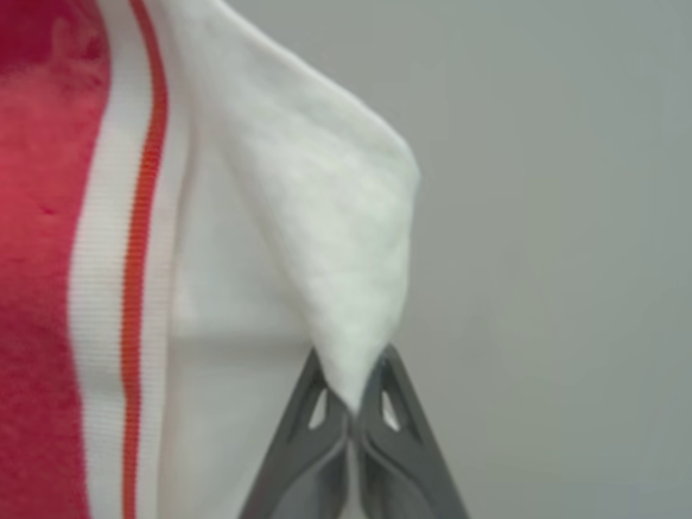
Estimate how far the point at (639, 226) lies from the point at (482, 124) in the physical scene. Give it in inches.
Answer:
4.3 in
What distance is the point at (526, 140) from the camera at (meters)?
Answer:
0.320 m
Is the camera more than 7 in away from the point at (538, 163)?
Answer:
yes
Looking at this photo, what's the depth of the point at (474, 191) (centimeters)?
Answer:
33.4 cm
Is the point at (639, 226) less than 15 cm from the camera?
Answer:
no
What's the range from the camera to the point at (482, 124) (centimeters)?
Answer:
31.8 cm
